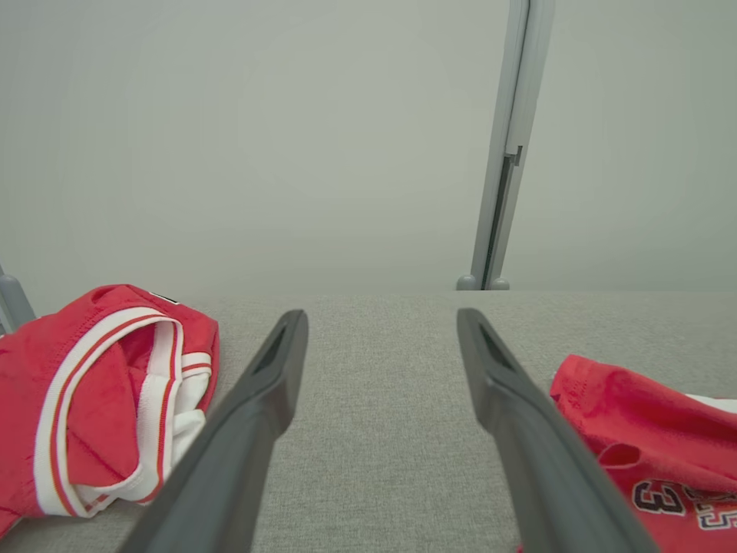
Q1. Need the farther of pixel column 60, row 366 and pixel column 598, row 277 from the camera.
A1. pixel column 598, row 277

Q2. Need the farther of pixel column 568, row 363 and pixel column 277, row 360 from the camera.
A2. pixel column 568, row 363

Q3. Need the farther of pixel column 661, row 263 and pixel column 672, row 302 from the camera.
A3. pixel column 661, row 263

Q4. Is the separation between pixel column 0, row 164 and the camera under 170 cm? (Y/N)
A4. Y

